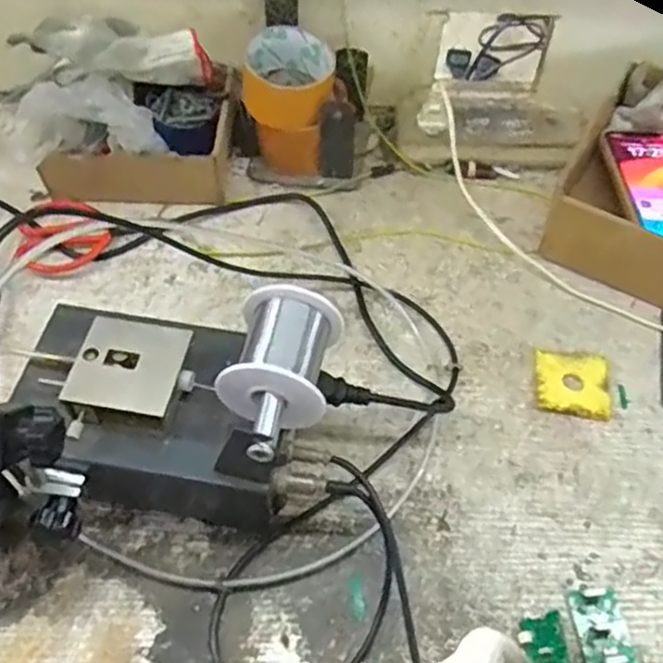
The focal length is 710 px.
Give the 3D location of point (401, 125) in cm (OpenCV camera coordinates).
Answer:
(6.8, -19.9, 68.6)

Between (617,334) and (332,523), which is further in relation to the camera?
(617,334)

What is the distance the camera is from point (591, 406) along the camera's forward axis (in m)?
0.533

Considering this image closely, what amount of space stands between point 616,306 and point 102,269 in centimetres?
43.3

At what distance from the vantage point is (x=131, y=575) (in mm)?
461

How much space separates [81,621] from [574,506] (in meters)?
0.334

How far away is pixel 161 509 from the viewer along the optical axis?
0.491 metres

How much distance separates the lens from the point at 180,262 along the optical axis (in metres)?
0.611

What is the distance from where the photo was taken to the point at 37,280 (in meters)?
0.593

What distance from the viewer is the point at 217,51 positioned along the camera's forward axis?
66.0 centimetres

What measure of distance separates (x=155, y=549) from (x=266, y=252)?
268 mm

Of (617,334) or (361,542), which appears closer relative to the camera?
(361,542)

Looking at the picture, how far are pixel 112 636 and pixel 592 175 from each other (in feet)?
1.785

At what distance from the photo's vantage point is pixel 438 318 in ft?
1.900

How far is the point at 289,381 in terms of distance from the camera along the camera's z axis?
0.412 meters

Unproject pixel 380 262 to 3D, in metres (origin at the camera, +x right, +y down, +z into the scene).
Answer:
(0.042, -0.059, 0.610)

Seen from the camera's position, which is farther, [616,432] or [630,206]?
[630,206]

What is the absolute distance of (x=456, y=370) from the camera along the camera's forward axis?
0.548 meters

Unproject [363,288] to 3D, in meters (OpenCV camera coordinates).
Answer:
(0.027, -0.036, 0.596)

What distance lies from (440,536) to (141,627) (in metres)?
0.201

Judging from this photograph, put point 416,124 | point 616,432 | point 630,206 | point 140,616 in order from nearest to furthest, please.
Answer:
point 140,616
point 616,432
point 630,206
point 416,124

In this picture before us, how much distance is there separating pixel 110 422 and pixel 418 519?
0.701 feet

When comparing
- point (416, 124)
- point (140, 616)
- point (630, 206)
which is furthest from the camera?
point (416, 124)
